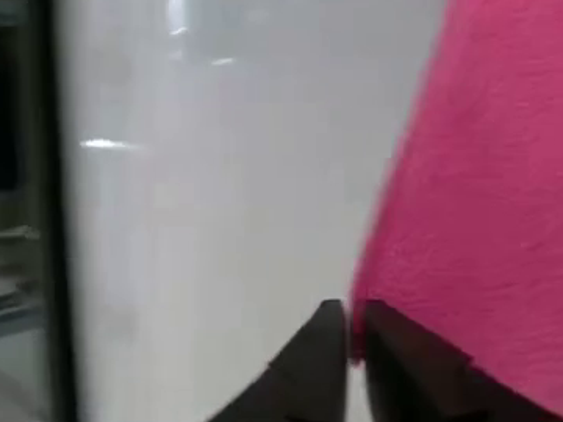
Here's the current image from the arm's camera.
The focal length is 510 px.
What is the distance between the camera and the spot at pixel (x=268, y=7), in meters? Approx. 0.207 meters
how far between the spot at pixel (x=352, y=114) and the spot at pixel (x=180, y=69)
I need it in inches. Approx. 3.9 inches
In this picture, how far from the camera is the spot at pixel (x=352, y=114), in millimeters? Approx. 186 millimeters
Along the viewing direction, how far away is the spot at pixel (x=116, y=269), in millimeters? Approx. 294 millimeters
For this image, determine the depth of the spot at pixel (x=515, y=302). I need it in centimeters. Approx. 14.8 centimeters
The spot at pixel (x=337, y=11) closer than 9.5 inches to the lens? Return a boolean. True
